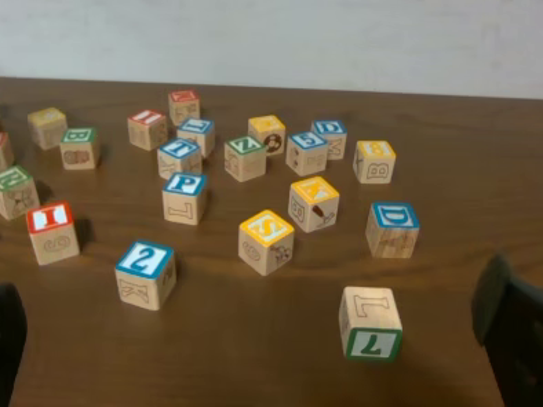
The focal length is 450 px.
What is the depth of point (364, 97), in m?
0.590
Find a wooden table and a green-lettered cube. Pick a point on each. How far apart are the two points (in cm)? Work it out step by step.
Wooden table: pixel (523, 159), depth ≈ 46.0 cm
Green-lettered cube: pixel (371, 323), depth ≈ 24.9 cm
Gap across the image ≈ 23.6 cm
Depth gap = 46.0 − 24.9 = 21.1 cm
Distance = √(gap across the image² + depth gap²) = √(23.6² + 21.1²) = 31.7 cm
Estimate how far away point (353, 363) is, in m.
0.261
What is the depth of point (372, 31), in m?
0.563
